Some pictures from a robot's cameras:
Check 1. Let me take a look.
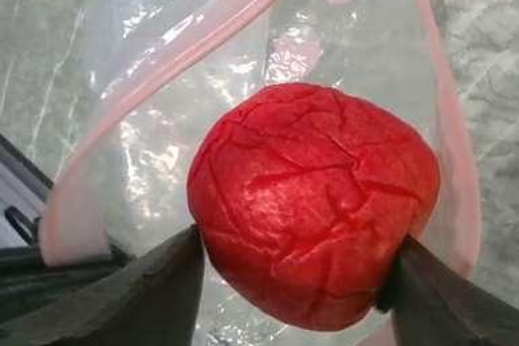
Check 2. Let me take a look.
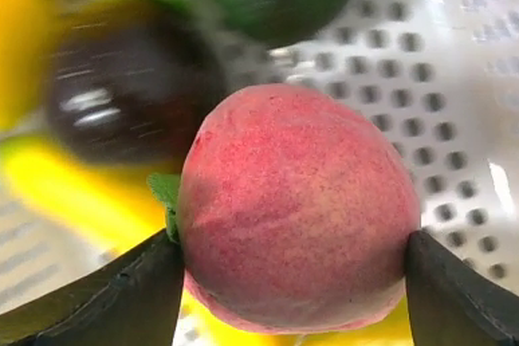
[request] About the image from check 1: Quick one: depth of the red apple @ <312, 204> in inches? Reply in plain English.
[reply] It's about 4.8 inches away.
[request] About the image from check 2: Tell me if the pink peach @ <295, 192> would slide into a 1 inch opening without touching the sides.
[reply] No.
